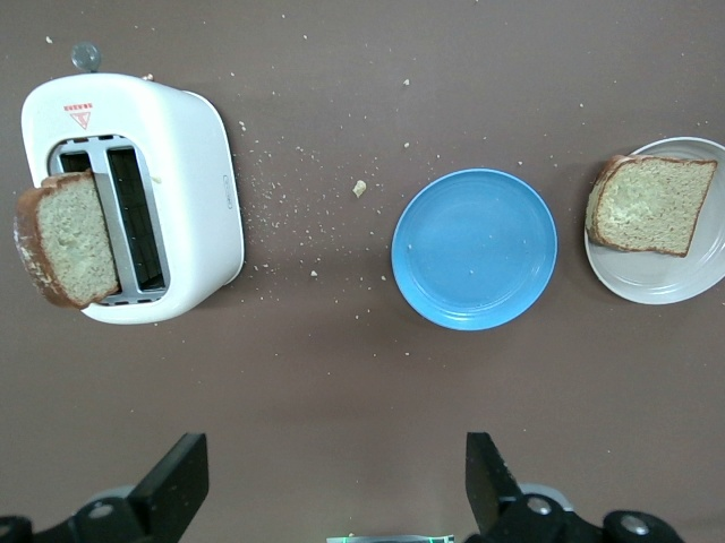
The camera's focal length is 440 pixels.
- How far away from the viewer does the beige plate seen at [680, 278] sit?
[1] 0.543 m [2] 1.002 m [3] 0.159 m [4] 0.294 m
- [1] 0.543 m
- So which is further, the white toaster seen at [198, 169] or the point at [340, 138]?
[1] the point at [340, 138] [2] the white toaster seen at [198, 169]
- [1] the point at [340, 138]
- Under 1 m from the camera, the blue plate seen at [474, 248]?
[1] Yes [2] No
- [1] Yes
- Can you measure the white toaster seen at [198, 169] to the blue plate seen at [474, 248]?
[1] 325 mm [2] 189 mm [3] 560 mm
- [1] 325 mm
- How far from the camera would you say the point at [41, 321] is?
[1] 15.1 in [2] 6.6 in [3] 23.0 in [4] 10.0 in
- [3] 23.0 in
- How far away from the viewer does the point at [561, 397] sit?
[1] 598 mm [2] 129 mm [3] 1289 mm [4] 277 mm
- [1] 598 mm
